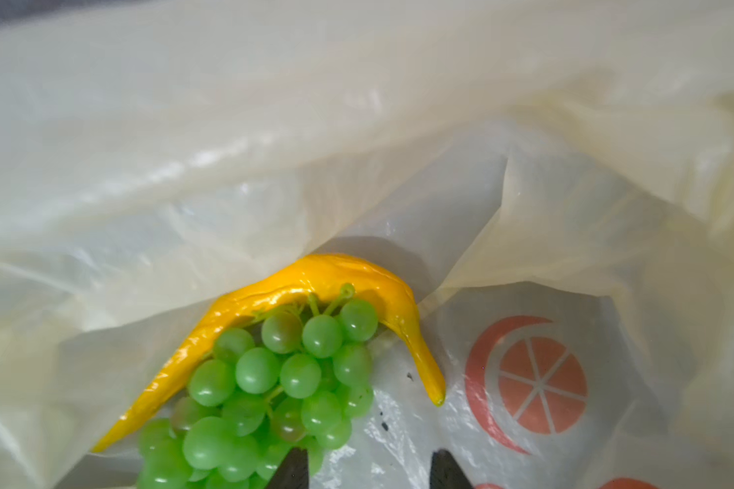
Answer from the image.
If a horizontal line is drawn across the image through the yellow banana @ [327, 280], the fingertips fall below it.
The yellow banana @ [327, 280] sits 80 mm from the gripper's fingertips.
